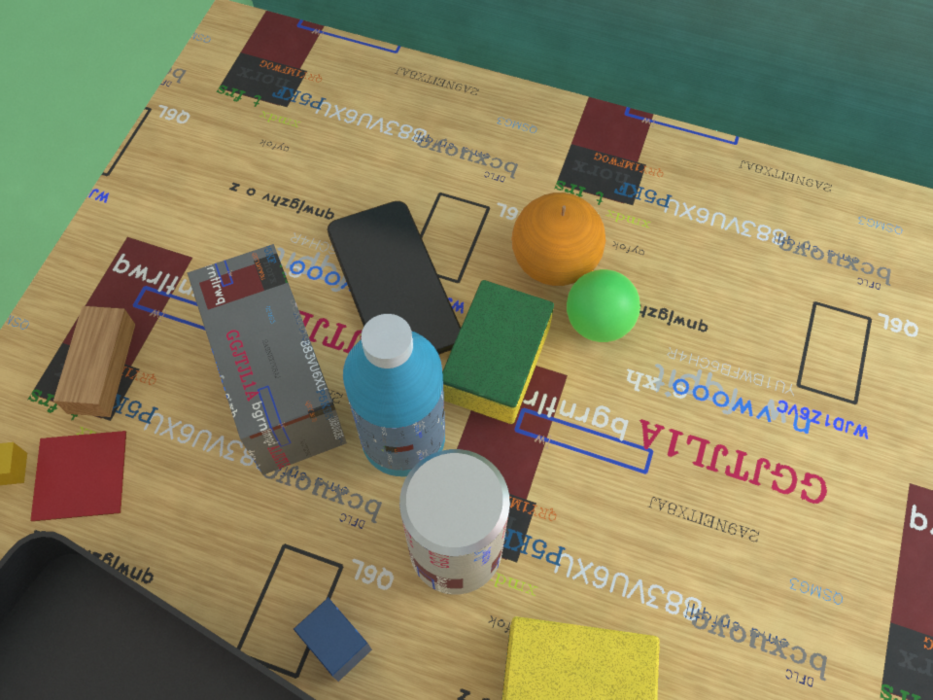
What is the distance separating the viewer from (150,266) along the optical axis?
0.75m

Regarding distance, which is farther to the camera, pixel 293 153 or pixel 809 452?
pixel 293 153

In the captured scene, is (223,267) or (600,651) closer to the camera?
(600,651)

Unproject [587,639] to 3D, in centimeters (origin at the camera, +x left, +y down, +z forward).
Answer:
(-7.9, 18.9, 59.0)

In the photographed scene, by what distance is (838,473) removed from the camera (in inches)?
26.47

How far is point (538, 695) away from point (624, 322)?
0.27 meters

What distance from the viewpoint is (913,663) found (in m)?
0.61

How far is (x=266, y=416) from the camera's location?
1.994ft

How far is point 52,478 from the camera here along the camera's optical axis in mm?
666

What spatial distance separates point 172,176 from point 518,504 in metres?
0.42

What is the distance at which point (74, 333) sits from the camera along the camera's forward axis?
693mm

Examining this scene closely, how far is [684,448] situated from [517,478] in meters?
0.13

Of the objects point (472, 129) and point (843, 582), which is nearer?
point (843, 582)

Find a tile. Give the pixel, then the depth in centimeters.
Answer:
(79, 475), 66.7 centimeters

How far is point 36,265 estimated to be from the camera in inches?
62.34

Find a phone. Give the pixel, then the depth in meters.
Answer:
(394,271), 0.739 meters

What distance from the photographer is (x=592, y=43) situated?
0.87 meters

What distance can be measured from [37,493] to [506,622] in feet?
1.16

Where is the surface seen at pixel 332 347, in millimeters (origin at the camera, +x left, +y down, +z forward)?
(106, -2, 717)
